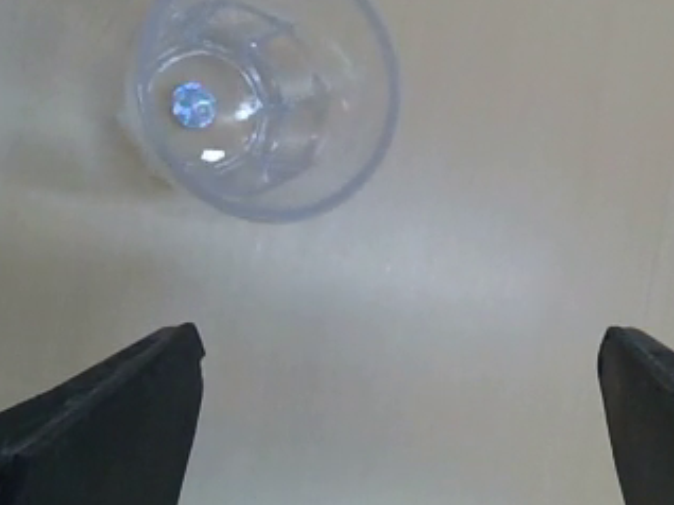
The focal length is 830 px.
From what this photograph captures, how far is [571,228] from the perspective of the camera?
12.54 inches

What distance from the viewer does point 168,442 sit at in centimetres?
13.6

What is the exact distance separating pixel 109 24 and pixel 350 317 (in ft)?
0.385

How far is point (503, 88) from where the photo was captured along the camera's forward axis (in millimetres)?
302

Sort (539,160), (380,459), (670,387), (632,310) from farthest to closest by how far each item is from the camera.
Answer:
(632,310)
(539,160)
(380,459)
(670,387)

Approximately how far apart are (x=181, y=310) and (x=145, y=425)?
0.135 meters

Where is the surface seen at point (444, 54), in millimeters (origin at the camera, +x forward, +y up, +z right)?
(291, 70, 38)

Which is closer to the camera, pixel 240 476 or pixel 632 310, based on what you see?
pixel 240 476

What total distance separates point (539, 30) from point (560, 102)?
0.029m

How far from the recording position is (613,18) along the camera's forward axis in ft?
1.054

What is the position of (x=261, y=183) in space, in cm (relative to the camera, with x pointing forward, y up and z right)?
(26.6, 2.2, -2.3)

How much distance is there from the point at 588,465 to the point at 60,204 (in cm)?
22.3

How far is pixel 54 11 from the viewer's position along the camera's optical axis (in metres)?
0.240

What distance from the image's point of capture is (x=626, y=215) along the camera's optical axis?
33.0 cm

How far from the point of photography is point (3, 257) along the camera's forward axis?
23.9cm

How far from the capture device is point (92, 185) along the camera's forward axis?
0.247 meters

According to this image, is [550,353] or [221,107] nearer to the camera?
[221,107]

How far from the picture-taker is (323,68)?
0.894ft

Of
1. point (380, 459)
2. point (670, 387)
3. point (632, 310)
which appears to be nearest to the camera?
point (670, 387)

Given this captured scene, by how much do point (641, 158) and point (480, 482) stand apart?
0.147 meters

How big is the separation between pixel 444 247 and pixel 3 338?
0.144 m

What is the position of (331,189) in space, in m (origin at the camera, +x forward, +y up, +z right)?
(0.274, 0.021, -0.001)

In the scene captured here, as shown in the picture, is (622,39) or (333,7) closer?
(333,7)
